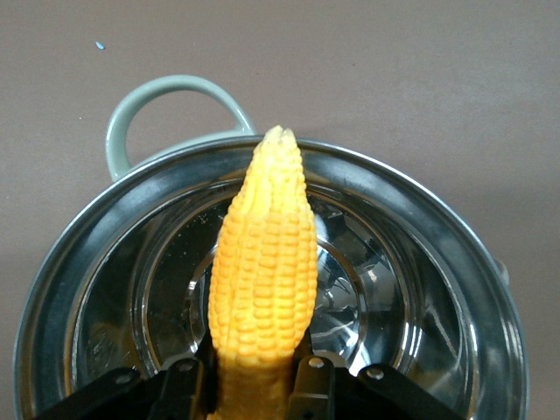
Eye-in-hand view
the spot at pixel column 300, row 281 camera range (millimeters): 128
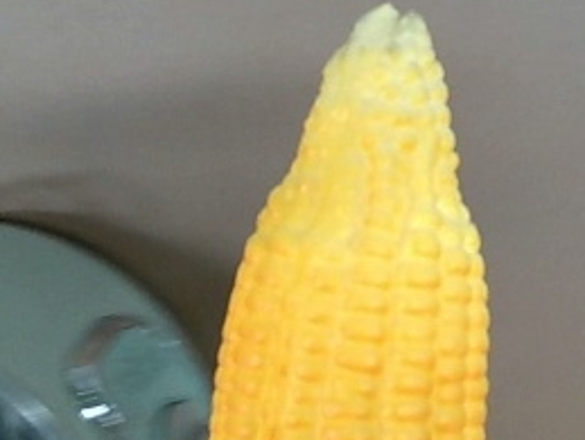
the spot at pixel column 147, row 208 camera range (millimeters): 453
